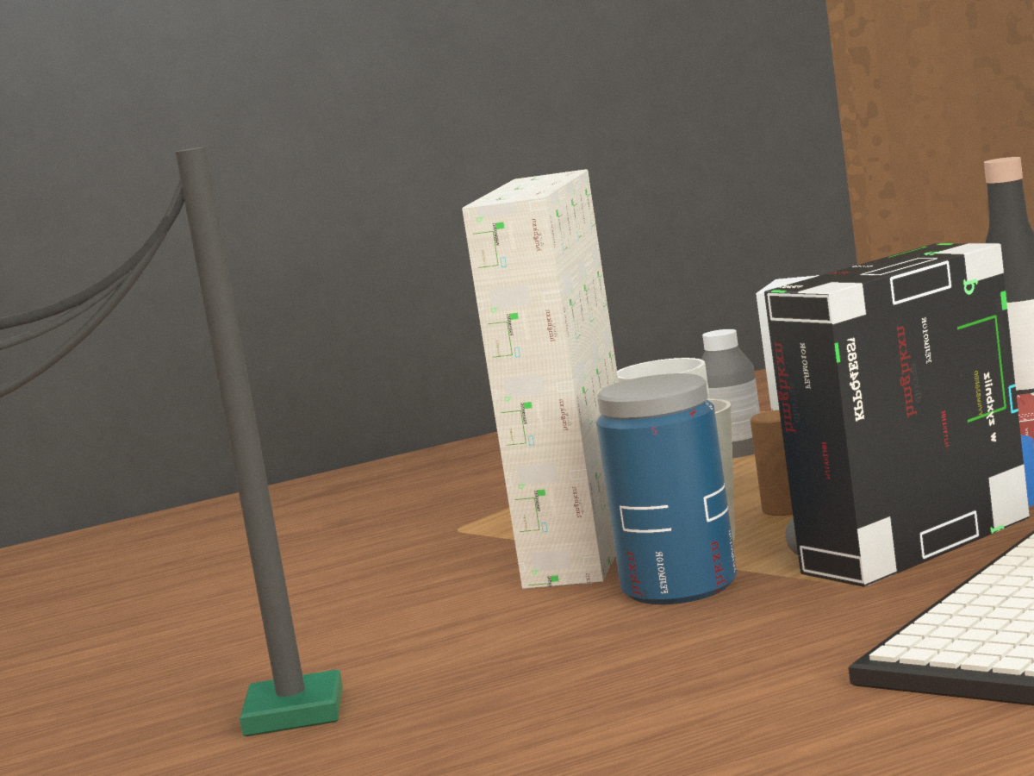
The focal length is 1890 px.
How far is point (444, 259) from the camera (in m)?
1.918
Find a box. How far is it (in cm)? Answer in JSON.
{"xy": [546, 368], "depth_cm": 134.6}
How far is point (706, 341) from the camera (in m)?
1.678
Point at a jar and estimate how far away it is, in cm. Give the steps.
Position in the image: (665, 489)
Edges: (649, 376), (682, 602)
Span in pixels = √((682 - 649)² + (602 - 376)²) = 228 px
True span ≈ 15.7 cm
Distance from the camera = focal length × true span / span in pixels = 1890 × 15.7 / 228 = 130.1 cm
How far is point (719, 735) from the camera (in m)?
1.057
